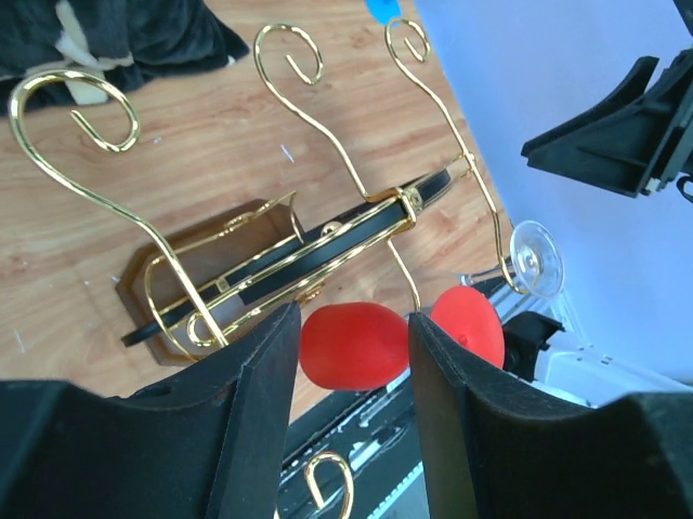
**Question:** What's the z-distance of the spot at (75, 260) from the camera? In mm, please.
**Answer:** 399 millimeters from the camera.

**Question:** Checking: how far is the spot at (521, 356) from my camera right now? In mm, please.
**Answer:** About 535 millimeters from the camera.

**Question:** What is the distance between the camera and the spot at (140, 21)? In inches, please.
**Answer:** Estimated at 13.9 inches.

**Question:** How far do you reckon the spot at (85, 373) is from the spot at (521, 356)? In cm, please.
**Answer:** I'd say 48.6 centimeters.

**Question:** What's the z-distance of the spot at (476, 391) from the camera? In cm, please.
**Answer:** I'd say 7.6 centimeters.

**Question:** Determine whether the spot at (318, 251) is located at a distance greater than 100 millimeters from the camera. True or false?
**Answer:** True

